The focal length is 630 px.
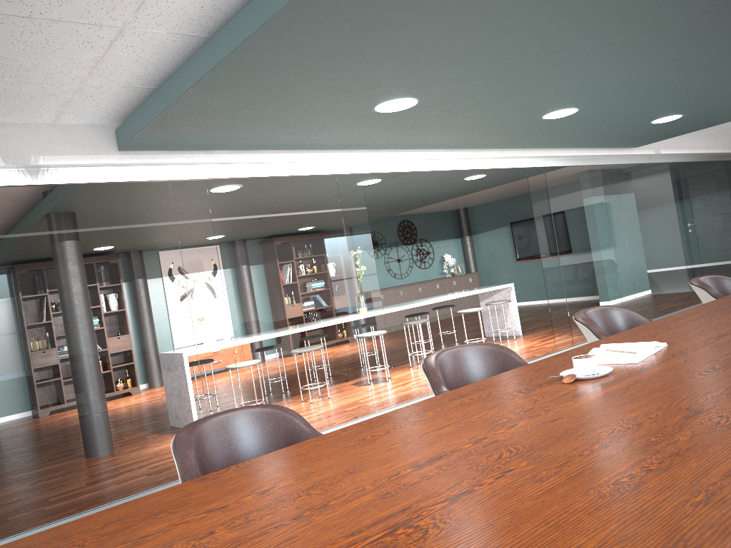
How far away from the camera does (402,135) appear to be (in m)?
4.45

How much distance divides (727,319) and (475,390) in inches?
47.6

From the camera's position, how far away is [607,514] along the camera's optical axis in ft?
2.94

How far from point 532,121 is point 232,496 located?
161 inches

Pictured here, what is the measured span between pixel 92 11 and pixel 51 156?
138cm

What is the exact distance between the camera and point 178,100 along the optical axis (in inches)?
114

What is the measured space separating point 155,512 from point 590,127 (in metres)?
5.01

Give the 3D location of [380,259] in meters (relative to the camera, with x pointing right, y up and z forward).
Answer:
(0.30, 0.29, 12.43)

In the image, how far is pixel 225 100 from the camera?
3010mm

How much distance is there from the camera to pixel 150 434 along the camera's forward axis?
12.0 feet

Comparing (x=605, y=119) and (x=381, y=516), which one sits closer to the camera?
(x=381, y=516)

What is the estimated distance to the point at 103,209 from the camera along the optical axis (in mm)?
3637

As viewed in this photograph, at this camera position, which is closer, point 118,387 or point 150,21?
point 150,21

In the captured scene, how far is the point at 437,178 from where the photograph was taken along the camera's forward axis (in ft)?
22.6

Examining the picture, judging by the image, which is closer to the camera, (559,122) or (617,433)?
(617,433)

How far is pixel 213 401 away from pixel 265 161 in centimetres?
160

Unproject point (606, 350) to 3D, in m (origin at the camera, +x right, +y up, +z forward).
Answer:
(0.77, -0.25, 2.02)

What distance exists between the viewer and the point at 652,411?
4.47 ft

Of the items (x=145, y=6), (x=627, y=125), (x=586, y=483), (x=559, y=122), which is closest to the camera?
(x=586, y=483)

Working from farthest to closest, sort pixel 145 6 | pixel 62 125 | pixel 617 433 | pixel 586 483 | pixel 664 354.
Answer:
pixel 62 125 → pixel 145 6 → pixel 664 354 → pixel 617 433 → pixel 586 483

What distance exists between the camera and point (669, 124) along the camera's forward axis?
588 cm

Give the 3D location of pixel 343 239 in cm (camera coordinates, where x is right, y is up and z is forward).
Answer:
(-16, 25, 465)

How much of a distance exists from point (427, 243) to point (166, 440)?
32.7 ft
